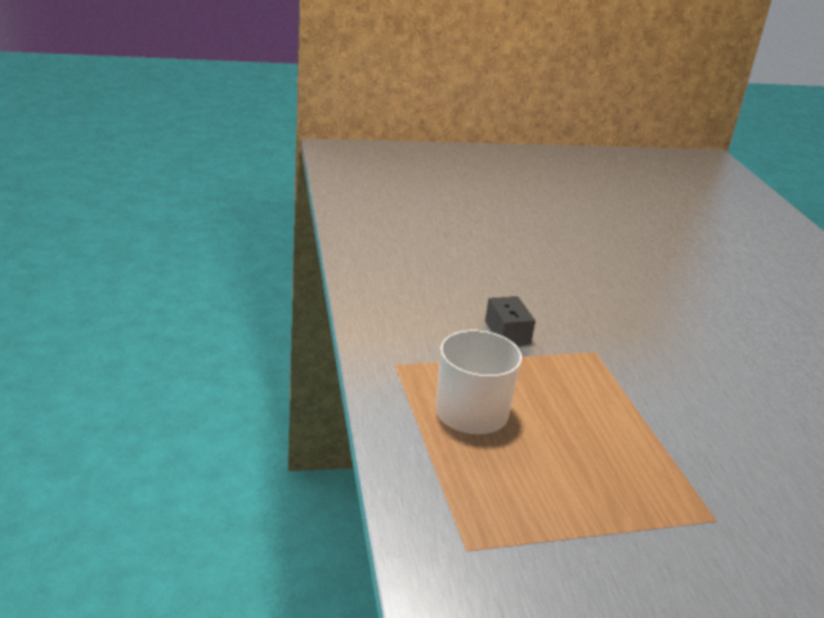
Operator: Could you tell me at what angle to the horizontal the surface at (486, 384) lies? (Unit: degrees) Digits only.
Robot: 88
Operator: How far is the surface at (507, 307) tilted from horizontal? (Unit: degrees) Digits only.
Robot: 3
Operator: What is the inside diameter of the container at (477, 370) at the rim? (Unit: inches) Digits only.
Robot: 4
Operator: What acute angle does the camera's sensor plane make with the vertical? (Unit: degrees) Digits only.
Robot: 31
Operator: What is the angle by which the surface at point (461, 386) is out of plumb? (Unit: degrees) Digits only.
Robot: 2
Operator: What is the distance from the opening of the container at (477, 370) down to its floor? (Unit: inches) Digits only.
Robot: 3
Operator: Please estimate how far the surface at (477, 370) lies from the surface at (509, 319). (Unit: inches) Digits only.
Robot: 5
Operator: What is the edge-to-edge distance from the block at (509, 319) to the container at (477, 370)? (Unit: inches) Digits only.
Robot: 4
